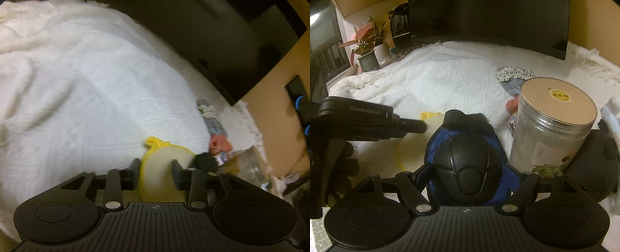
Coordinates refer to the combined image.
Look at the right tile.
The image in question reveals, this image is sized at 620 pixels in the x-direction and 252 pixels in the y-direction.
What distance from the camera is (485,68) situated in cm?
27.4

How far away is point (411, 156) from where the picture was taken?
0.176 m

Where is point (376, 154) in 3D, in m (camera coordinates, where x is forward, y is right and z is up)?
(0.180, -0.130, -0.041)

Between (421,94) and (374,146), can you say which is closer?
(374,146)

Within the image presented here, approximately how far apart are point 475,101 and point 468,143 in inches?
4.91

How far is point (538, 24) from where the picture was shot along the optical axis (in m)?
0.211

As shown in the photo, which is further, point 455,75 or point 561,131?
point 455,75

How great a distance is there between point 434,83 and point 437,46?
0.746 ft

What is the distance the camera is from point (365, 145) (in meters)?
0.195

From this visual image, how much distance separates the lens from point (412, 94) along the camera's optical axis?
293mm

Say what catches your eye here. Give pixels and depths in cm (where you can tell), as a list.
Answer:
- lidded clear jar (552, 123)
- white cloth (445, 77): 28.0 cm

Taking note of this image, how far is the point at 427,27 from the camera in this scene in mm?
475

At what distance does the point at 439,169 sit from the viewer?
0.114m

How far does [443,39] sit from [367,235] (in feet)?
1.820

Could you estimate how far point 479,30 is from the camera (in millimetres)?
329

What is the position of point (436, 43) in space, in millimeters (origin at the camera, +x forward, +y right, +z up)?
(476, -107, 312)

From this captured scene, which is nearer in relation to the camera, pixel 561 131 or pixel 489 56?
pixel 561 131

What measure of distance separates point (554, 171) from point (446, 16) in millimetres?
511
